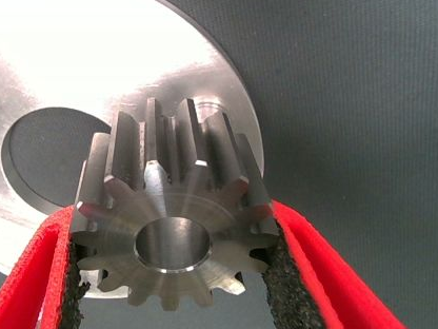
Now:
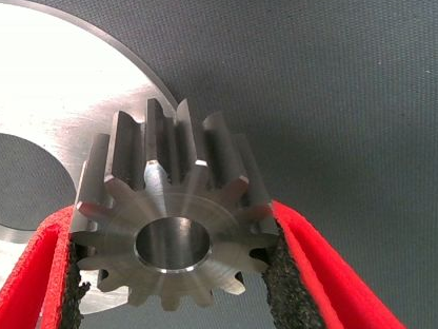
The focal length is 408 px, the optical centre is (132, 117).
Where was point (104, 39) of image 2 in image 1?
[181, 16]
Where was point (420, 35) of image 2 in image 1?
out of view
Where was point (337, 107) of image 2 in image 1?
[407, 93]
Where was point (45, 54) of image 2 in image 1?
[121, 29]
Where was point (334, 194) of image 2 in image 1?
[394, 183]
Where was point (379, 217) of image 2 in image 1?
out of view
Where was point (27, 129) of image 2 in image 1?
[94, 104]
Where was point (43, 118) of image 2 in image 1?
[111, 94]
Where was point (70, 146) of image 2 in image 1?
hidden
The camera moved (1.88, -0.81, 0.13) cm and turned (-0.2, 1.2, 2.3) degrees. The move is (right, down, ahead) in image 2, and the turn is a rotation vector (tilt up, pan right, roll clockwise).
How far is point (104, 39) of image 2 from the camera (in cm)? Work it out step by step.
Match in image 1: (181, 16)
Lens distortion: small
Without the rotation = (181, 16) rotated by (0.2, -1.2, -2.3) degrees = (168, 13)
Disparity in x = 168 − 104 = 64 px
Pixels from centre = 168 − 132 = 36 px
Depth = (focal length × move right − pixels from centre × move ahead) ÷ disparity = (408 × 1.88 − 36 × 0.13) ÷ 64 = (767.04 − 4.68) ÷ 64 = 762.36 ÷ 64 = 11.9 cm
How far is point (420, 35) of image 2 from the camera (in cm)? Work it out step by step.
Match in image 1: out of view, so can't triangulate
Depth by eye ≈ 11.3 cm
